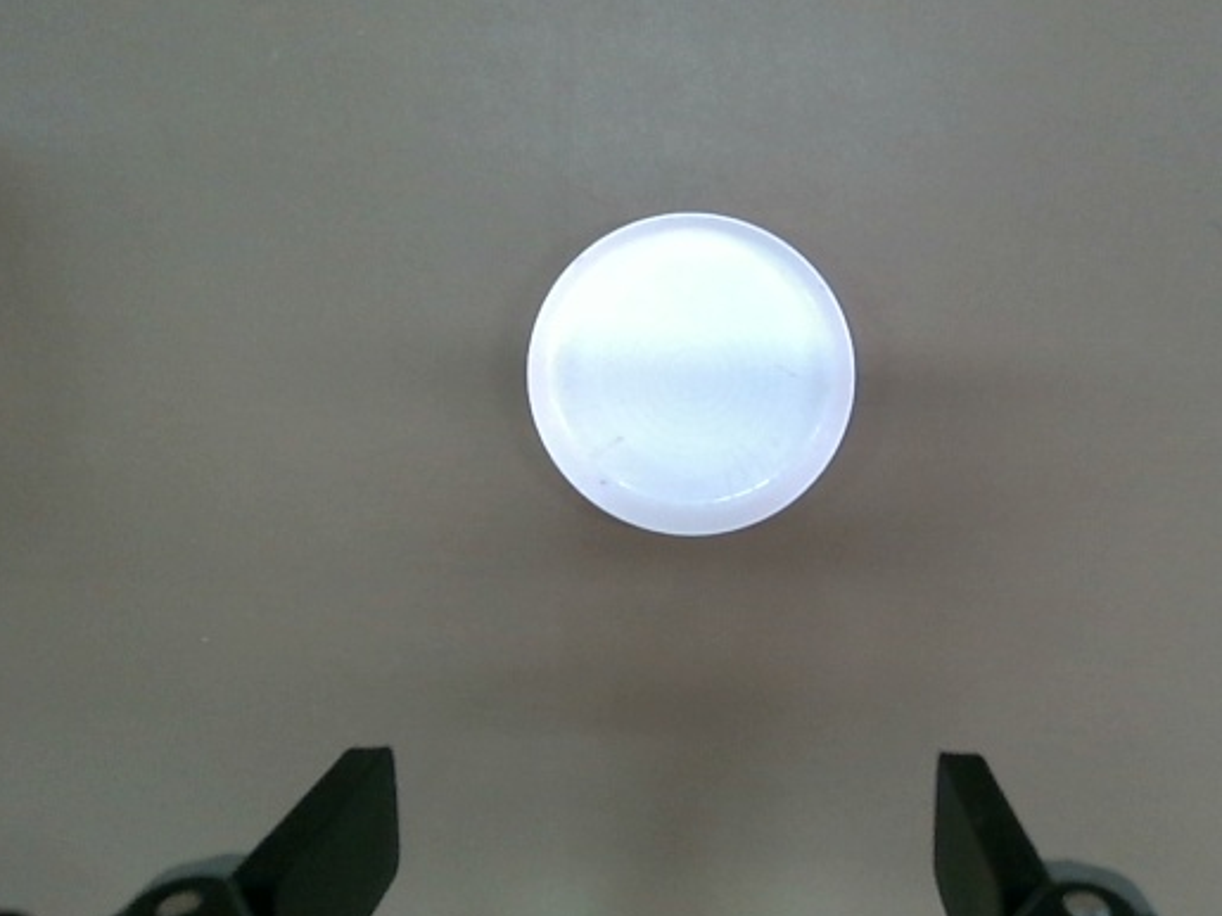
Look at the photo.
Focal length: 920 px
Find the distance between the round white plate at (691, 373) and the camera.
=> 20.7 in
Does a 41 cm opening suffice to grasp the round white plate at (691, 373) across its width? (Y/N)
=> Y
